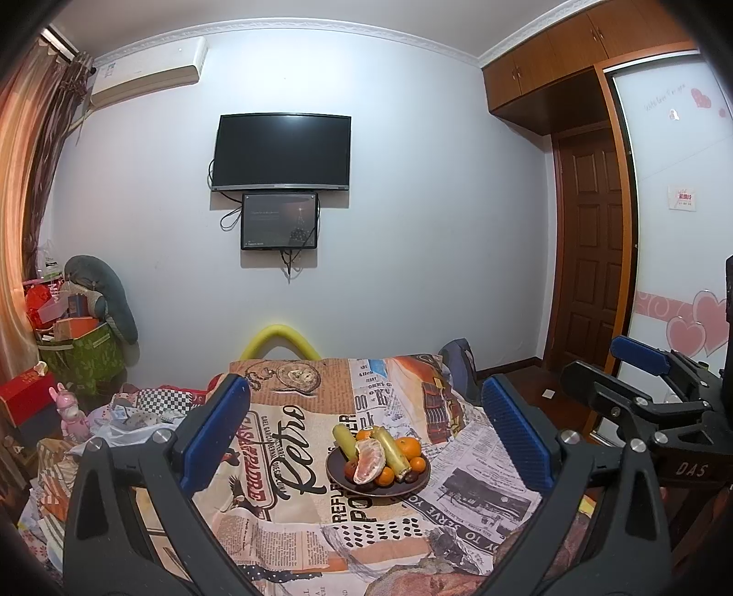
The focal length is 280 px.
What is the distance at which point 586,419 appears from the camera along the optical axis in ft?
4.229

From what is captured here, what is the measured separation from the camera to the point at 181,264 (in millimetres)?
1266

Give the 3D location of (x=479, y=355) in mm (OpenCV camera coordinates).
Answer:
(832, 447, 1934)

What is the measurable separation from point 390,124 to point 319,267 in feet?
3.144

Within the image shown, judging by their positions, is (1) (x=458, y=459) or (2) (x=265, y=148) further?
(2) (x=265, y=148)

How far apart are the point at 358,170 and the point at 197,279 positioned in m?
1.067

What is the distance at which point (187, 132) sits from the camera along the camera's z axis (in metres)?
1.138

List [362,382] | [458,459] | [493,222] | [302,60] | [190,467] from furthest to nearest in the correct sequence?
[493,222] → [302,60] → [362,382] → [458,459] → [190,467]

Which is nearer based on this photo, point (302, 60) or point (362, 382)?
point (362, 382)

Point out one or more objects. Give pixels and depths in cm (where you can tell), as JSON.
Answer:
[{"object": "green bag", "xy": [83, 358]}, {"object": "dark round plate", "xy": [362, 488], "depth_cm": 39.7}, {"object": "wooden door", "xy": [591, 256], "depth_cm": 156.9}, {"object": "newspaper-print cloth", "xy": [293, 514], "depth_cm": 33.5}]

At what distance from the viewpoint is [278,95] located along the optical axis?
124.6 centimetres

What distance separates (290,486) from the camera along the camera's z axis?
395 mm

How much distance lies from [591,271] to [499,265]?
0.751m

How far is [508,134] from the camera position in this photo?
170.8cm

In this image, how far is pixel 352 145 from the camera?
1.426 m

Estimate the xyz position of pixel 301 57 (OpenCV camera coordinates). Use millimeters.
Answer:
(-396, -1435, 1220)

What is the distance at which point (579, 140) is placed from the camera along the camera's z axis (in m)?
1.459

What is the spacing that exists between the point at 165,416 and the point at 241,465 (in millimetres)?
490
